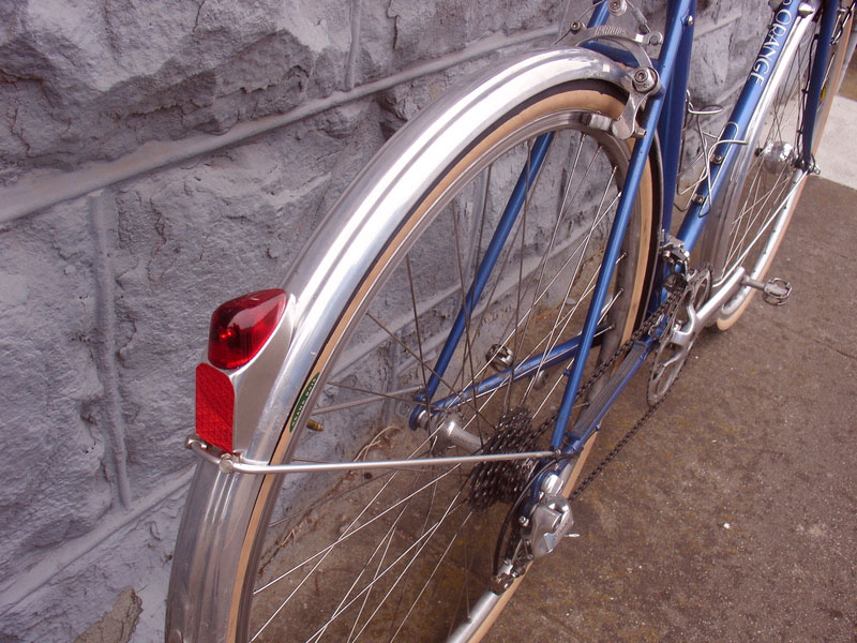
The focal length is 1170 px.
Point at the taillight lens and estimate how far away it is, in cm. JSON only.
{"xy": [214, 407], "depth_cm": 70.4}
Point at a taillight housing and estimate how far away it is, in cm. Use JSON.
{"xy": [226, 375], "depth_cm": 69.2}
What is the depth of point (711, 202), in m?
1.22
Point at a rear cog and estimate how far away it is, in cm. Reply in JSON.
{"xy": [508, 469], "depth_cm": 98.2}
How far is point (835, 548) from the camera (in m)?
1.24
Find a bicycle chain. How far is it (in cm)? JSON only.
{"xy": [603, 368], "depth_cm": 112.0}
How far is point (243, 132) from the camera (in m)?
0.89
